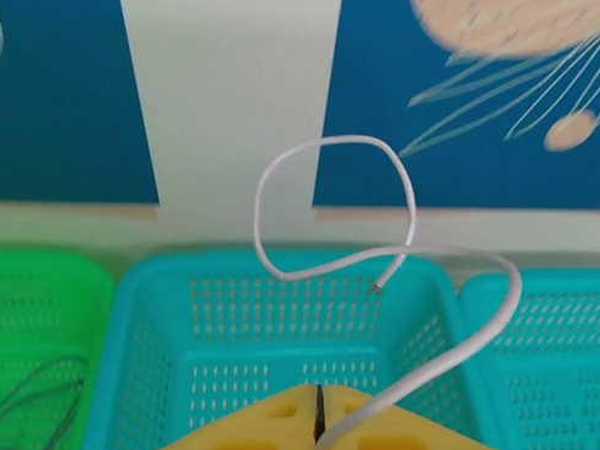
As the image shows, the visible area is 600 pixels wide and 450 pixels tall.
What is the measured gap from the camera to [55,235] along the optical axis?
40.6cm

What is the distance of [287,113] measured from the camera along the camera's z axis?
1.081 ft

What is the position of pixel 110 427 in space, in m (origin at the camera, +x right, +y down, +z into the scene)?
(-0.117, 0.125, 0.295)

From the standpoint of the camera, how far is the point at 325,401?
8.2 cm

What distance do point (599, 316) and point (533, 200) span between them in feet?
0.42

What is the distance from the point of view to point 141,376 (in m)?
0.35

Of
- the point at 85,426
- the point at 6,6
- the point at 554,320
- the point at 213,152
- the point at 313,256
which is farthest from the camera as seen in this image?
the point at 554,320

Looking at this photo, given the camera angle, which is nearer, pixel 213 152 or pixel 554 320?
pixel 213 152

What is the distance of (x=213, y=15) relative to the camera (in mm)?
277

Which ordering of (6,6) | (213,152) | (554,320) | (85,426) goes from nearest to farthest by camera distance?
(6,6) < (85,426) < (213,152) < (554,320)

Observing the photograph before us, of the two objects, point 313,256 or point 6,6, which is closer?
point 6,6

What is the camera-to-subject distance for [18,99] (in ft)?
1.02

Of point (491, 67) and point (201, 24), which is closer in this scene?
point (201, 24)

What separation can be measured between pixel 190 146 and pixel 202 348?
18.8cm

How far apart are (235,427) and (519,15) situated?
299 millimetres

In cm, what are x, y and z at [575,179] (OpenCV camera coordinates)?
(23.0, -3.8, 39.2)

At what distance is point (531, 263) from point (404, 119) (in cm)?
24.2

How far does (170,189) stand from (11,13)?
15.0 centimetres

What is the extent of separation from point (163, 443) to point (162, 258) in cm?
14.4

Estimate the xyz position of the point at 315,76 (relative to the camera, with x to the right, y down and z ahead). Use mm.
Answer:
(10, -96, 309)

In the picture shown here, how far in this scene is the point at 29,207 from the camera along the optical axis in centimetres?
38.1

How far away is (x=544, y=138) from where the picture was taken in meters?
0.36

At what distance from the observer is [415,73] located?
311 millimetres
